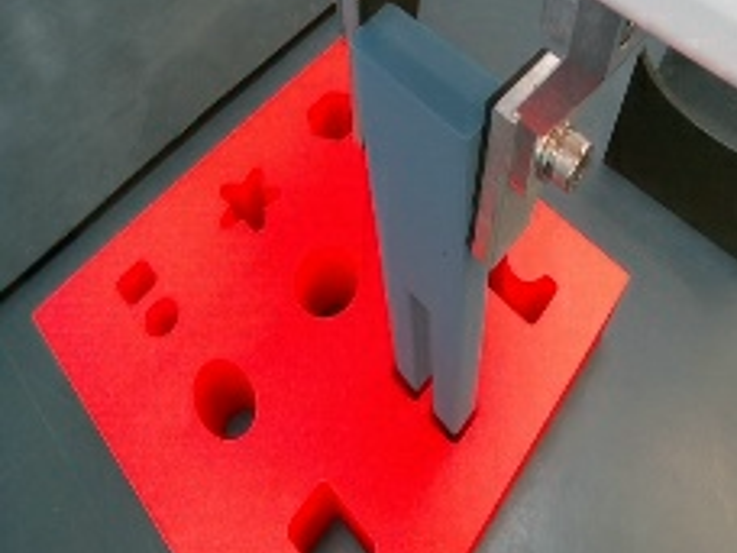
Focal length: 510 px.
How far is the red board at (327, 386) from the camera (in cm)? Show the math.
Real span ≈ 23.0 cm
Edge pixels: (129, 228), (490, 517)
Apparent span = √((490 − 129)² + (517 − 228)²) = 462 px
Distance from the camera = focal length × real span / apparent span = 510 × 23.0 / 462 = 25.4 cm
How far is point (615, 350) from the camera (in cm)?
30.9
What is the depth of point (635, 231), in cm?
34.6
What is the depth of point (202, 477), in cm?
23.0
